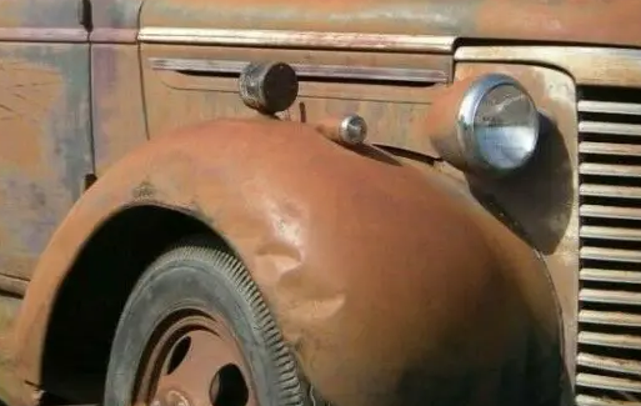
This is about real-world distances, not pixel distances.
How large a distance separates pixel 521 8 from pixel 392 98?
14.2 inches

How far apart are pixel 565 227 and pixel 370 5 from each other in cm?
72

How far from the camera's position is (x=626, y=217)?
10.3 feet

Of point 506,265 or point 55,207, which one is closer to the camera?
point 506,265

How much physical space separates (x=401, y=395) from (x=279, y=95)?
851mm

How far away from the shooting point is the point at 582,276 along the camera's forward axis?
314cm

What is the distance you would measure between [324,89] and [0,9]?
142cm

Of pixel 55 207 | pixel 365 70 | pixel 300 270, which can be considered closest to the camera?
pixel 300 270

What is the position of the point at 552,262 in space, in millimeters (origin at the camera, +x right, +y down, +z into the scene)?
(486, 125, 3158)

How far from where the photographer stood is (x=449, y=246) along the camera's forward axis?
2971mm

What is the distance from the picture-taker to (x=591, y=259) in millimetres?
3135

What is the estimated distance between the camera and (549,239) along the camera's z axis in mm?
3165

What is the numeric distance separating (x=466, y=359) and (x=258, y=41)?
1.09 metres

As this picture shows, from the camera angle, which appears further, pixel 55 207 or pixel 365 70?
pixel 55 207

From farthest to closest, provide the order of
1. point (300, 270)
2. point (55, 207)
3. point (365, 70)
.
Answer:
1. point (55, 207)
2. point (365, 70)
3. point (300, 270)

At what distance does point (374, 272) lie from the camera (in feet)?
9.46

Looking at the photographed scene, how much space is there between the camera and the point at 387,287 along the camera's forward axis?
288 centimetres

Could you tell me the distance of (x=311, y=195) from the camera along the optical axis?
297 centimetres

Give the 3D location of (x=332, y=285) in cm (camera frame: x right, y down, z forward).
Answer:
(2, 16, 287)

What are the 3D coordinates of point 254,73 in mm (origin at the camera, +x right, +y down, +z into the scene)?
(-152, -299, 3418)

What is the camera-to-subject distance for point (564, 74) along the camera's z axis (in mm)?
3177

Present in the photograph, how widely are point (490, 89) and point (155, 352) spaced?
981mm

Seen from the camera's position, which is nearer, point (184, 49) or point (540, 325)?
point (540, 325)
